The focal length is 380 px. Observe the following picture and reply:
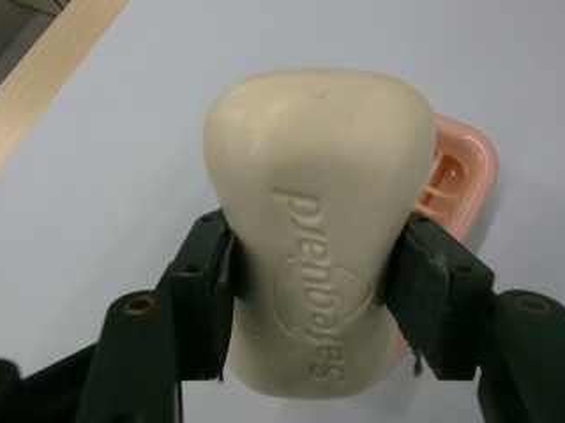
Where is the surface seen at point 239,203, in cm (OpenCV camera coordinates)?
(-0.9, -0.2, 8.1)

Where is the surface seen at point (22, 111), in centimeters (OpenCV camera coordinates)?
(-21.7, -8.3, 31.6)

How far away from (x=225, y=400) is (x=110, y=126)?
19.0cm

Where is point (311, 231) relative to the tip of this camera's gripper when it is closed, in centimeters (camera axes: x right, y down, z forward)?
(-0.3, -0.3, -3.4)

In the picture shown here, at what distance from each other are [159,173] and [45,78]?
184mm

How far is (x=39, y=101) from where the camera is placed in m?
0.32

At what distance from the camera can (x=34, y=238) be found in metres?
0.24

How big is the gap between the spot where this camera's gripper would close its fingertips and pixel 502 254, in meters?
0.11

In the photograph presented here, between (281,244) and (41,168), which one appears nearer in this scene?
(281,244)

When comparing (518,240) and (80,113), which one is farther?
(80,113)

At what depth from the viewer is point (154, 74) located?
26.7 cm

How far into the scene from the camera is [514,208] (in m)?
0.18

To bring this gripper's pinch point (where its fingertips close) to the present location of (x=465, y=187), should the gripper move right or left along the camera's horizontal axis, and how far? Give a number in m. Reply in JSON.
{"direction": "right", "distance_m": 0.065}

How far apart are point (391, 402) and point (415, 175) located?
126mm

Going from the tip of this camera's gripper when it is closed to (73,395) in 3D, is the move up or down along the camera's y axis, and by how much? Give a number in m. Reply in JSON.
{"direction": "down", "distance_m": 0.024}

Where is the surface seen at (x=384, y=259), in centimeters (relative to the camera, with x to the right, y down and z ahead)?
(2.3, 1.1, 8.7)

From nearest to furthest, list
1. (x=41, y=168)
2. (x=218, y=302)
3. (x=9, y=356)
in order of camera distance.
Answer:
(x=218, y=302) < (x=9, y=356) < (x=41, y=168)

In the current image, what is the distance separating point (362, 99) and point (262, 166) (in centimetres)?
2.3

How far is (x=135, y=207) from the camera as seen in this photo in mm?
230

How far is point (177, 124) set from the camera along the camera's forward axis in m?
0.25

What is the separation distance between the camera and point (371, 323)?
9.1 centimetres

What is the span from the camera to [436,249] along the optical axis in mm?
80

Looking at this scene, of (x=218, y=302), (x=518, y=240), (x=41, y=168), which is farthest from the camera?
(x=41, y=168)

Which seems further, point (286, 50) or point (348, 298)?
point (286, 50)

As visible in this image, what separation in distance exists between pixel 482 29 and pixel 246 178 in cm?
20.5

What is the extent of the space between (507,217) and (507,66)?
3.34 inches

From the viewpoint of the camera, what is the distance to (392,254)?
3.57 inches
